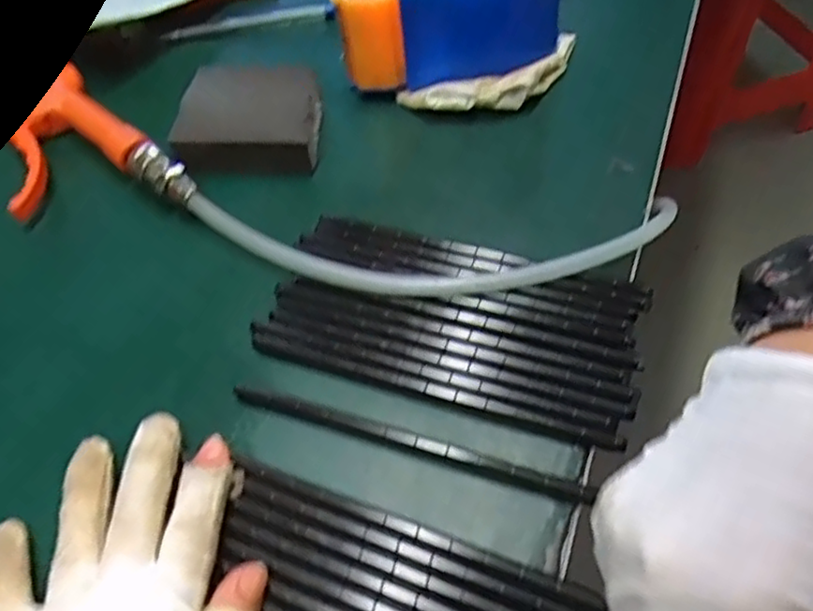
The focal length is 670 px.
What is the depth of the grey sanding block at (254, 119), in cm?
39.9
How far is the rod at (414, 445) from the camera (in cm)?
29.0
